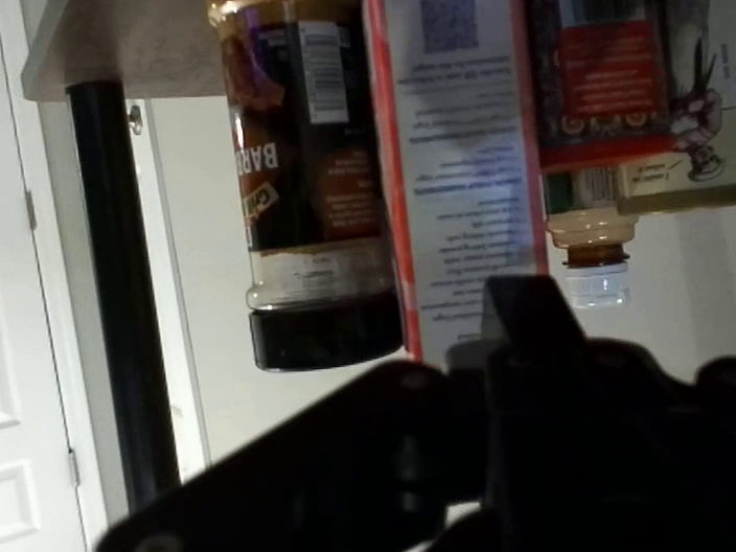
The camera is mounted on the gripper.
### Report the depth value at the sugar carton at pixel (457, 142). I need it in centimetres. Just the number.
19.2

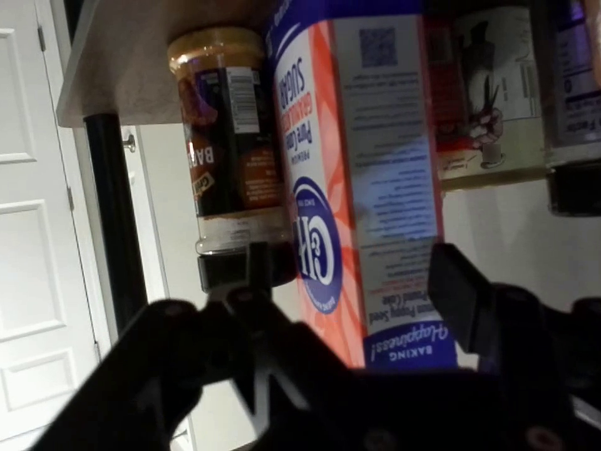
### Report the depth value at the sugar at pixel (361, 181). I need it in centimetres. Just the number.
17.5

